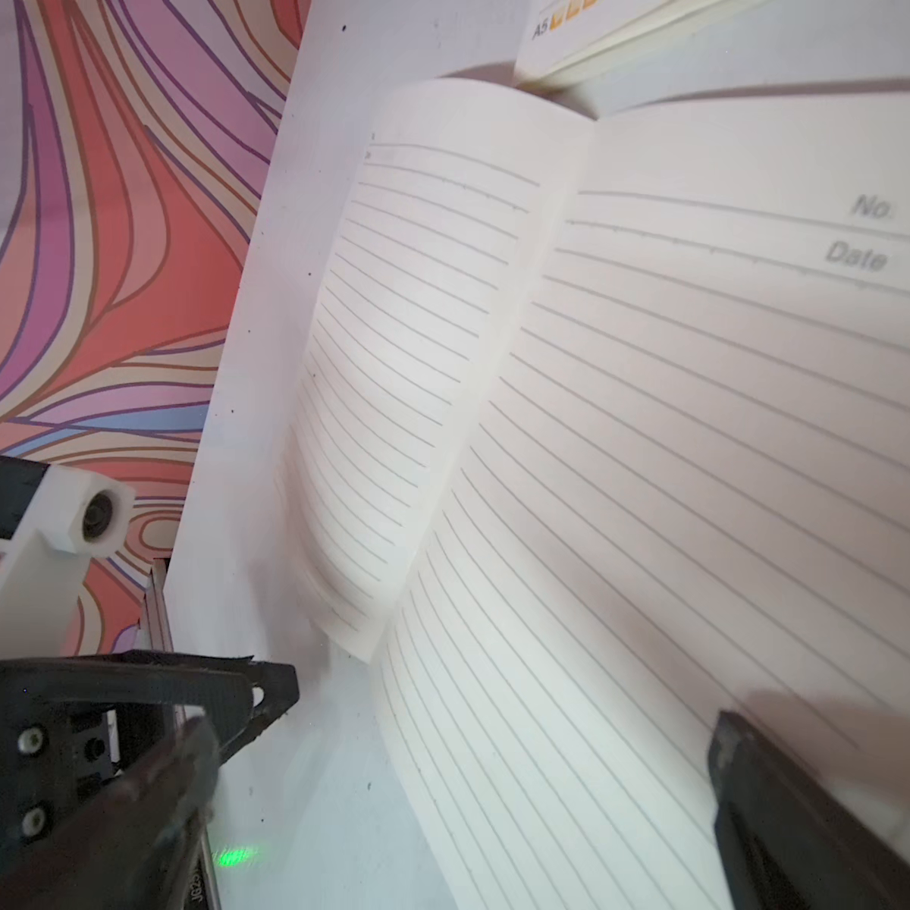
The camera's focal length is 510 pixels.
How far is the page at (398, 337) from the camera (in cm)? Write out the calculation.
Actual size ≈ 23.2 cm
Edges: (299, 582), (501, 87)
Apparent size = sqrt((501 - 299)^2 + (582 - 87)^2) = 535 px
Distance = focal length * actual size / apparent size = 510 * 23.2 / 535 = 22.1 cm
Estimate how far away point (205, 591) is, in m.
0.407
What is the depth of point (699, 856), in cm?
10.6
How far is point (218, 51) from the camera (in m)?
0.432
